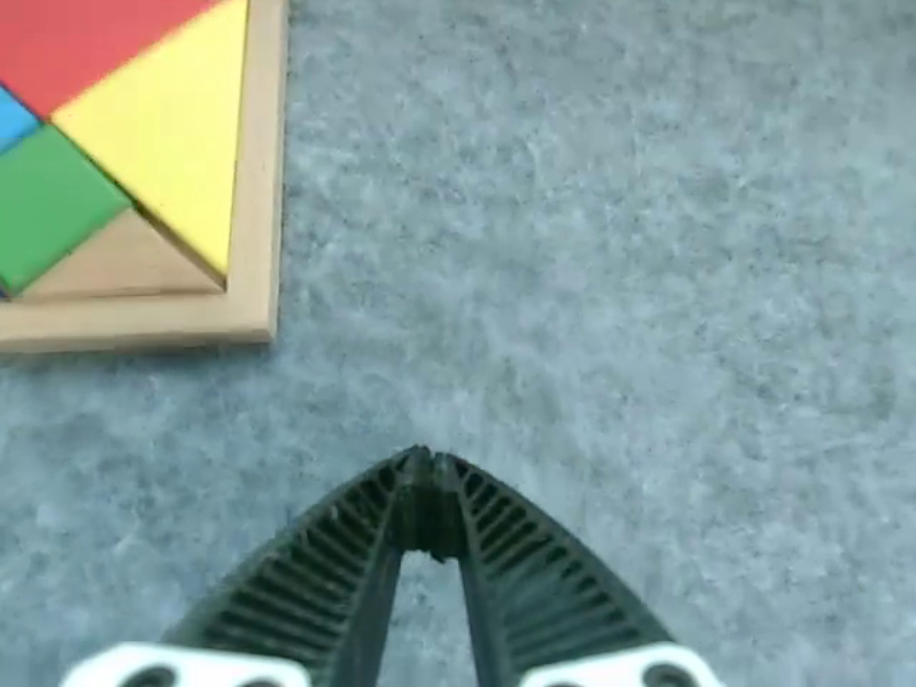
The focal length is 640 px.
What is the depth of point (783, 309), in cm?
17.8
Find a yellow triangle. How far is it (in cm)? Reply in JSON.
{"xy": [158, 122], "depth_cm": 17.0}
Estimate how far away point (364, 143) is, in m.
0.184
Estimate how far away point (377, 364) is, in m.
0.163
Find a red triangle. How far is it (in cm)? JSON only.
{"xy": [59, 43], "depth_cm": 17.6}
